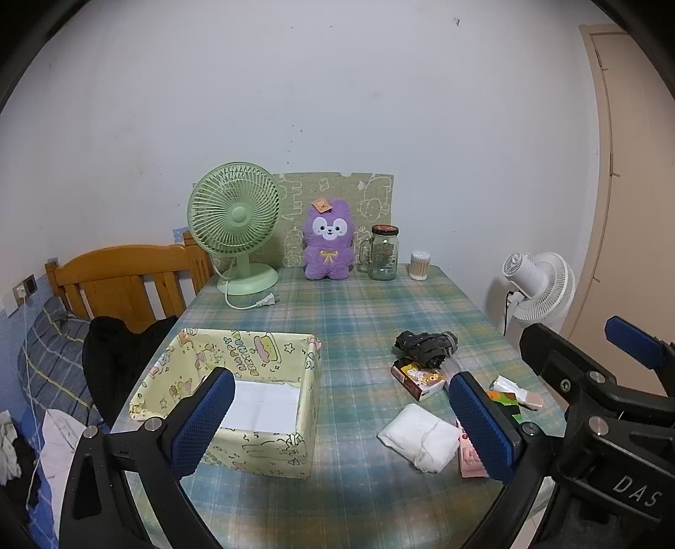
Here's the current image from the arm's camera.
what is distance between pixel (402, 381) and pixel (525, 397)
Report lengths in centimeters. roughly 20.5 cm
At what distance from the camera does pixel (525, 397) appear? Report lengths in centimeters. roughly 30.4 cm
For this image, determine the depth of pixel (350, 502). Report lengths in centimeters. roughly 21.1 cm
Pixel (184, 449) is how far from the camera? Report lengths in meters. roughly 0.062 m
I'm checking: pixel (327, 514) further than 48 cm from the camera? no
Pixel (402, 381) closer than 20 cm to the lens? no
